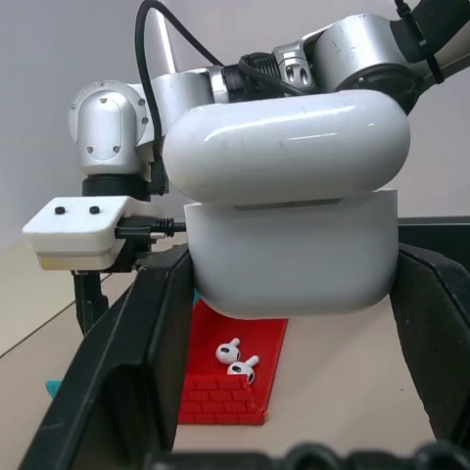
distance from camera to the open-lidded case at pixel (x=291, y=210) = 8.5 cm
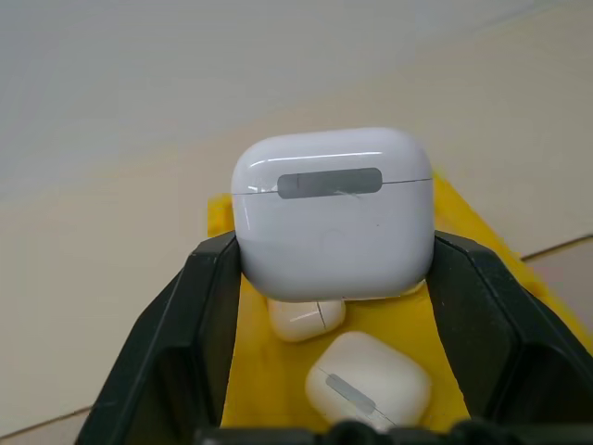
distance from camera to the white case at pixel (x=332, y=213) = 8.5 cm
